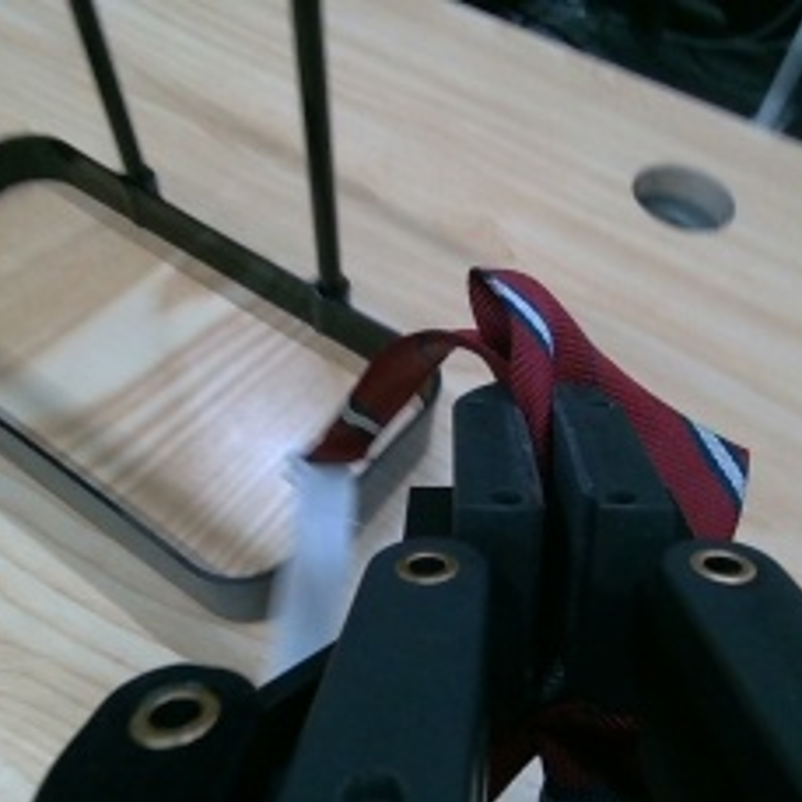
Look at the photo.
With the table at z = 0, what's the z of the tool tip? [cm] about 12.1 cm
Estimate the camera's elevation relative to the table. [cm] about 21.4 cm
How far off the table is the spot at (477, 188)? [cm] about 0.0 cm
